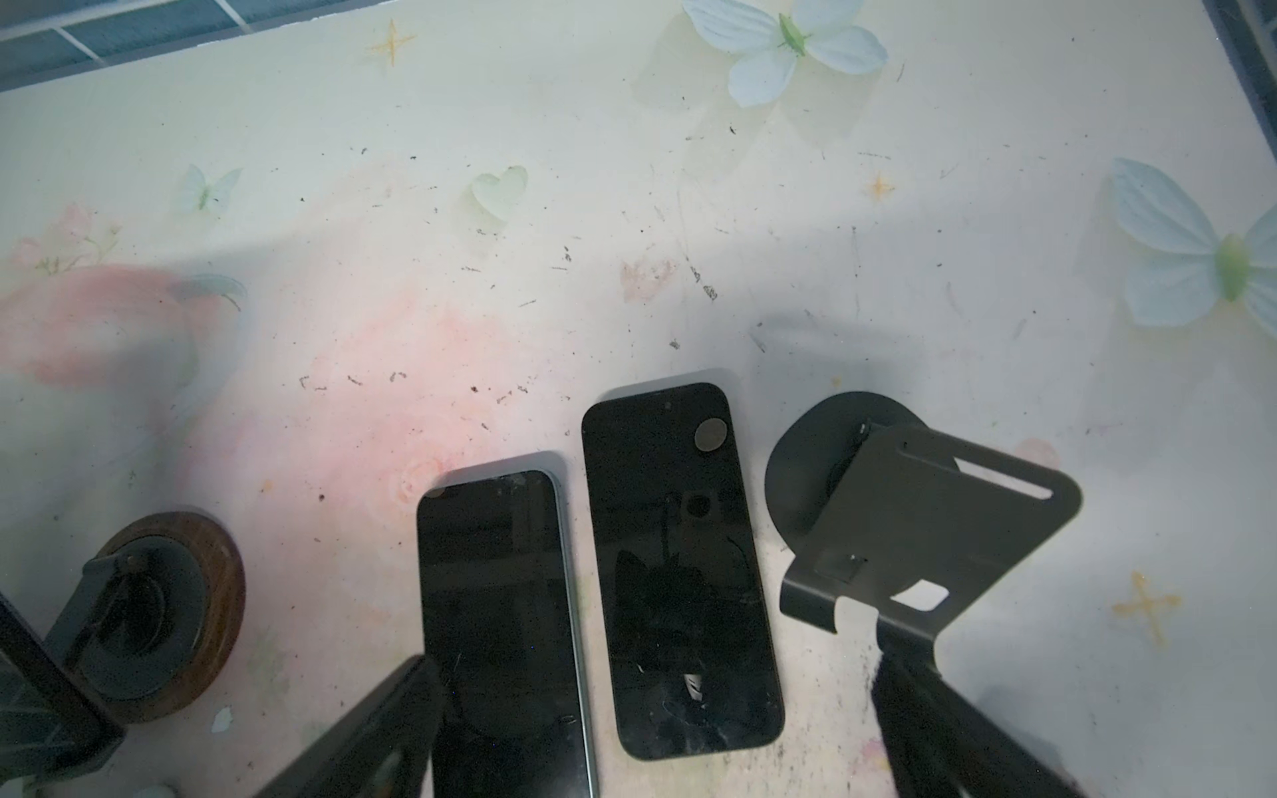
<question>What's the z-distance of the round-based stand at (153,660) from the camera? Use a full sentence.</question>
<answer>The round-based stand at (153,660) appears at a camera distance of 8.5in.</answer>
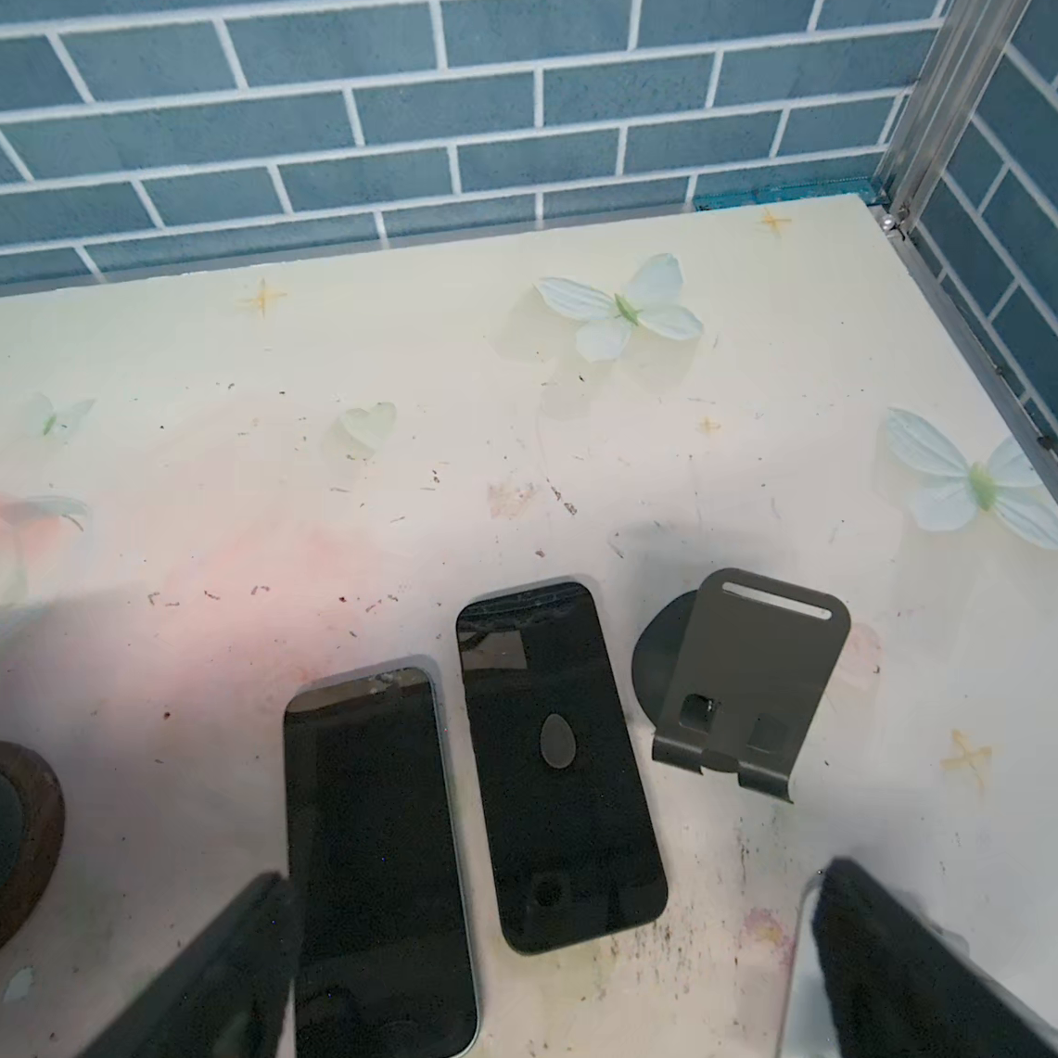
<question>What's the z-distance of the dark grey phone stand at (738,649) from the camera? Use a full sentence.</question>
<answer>The dark grey phone stand at (738,649) appears at a camera distance of 10.0in.</answer>
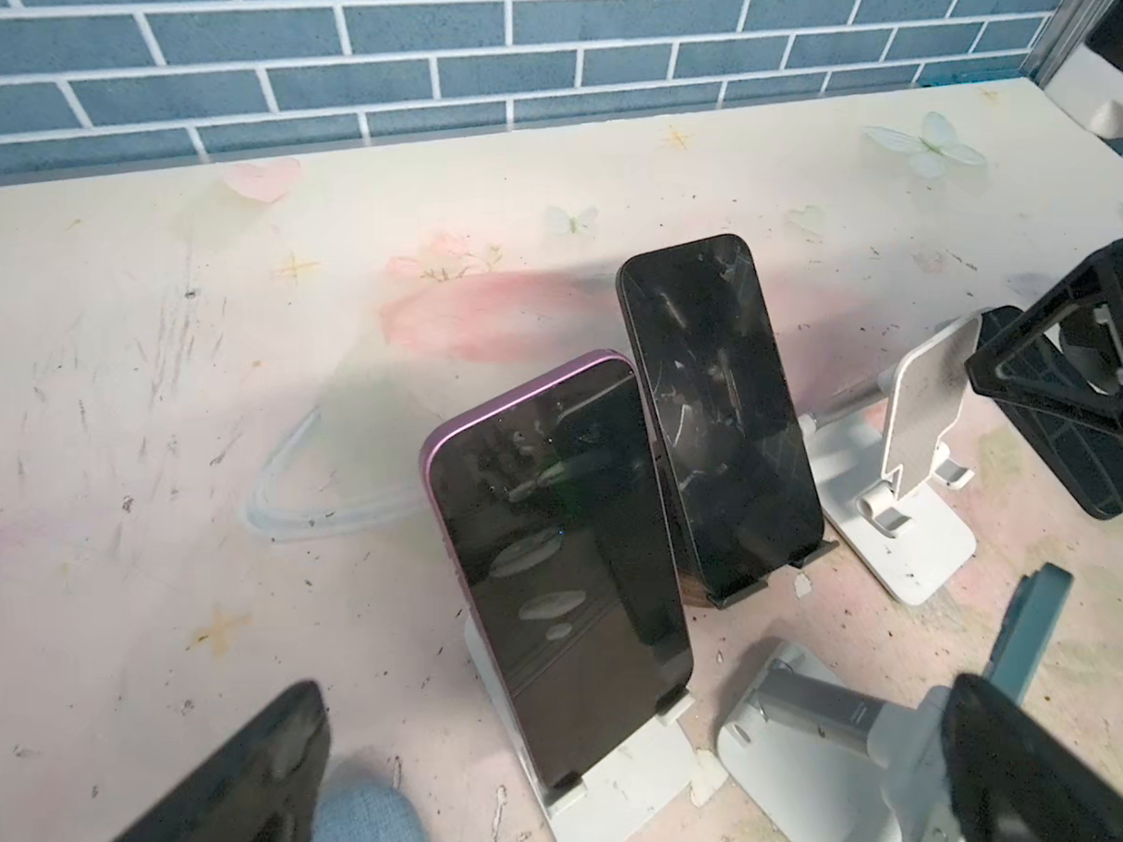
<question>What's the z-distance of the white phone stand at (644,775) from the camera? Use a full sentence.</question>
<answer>The white phone stand at (644,775) appears at a camera distance of 10.8in.</answer>
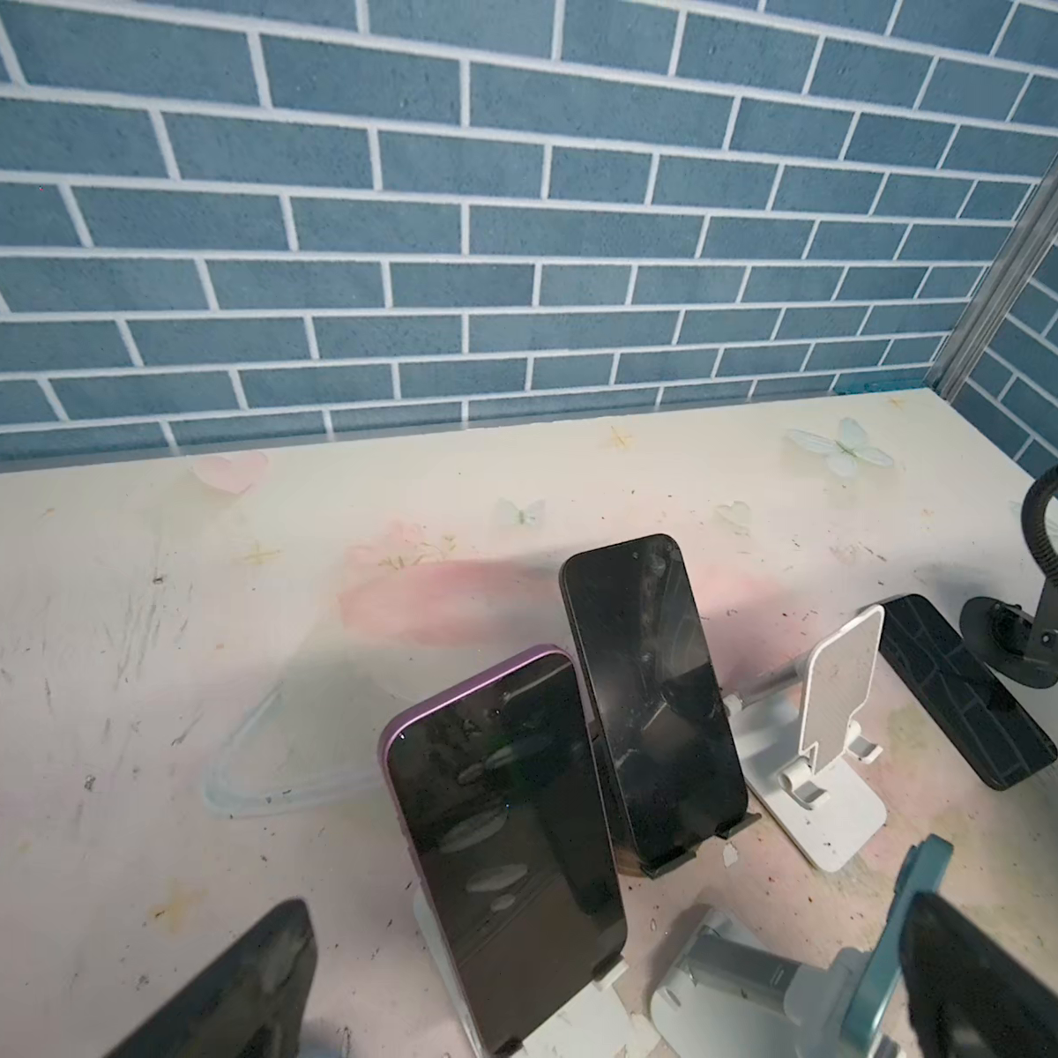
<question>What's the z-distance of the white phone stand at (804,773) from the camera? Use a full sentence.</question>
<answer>The white phone stand at (804,773) appears at a camera distance of 14.7in.</answer>
